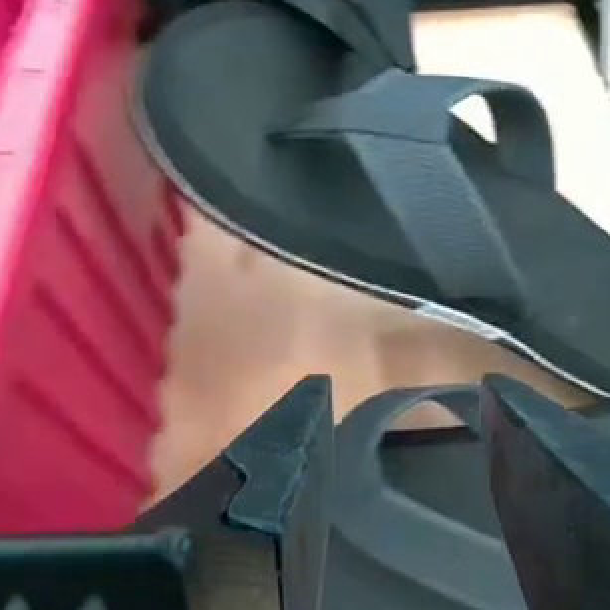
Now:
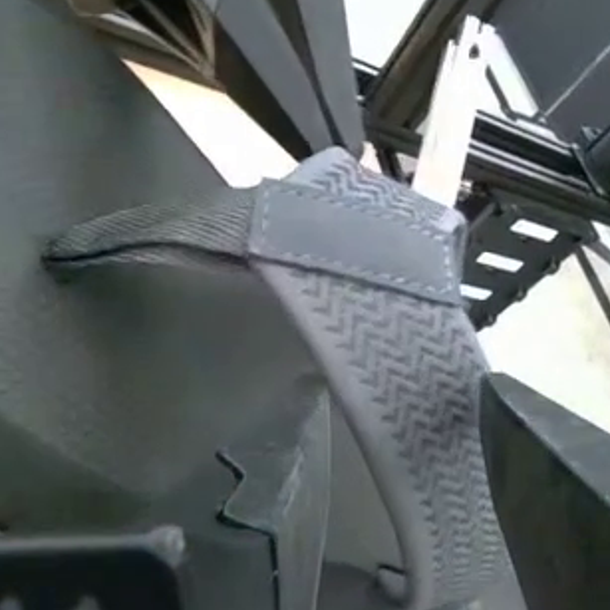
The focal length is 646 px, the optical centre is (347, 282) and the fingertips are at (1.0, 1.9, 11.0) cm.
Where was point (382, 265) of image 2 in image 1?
[402, 125]
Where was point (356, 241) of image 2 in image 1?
[389, 115]
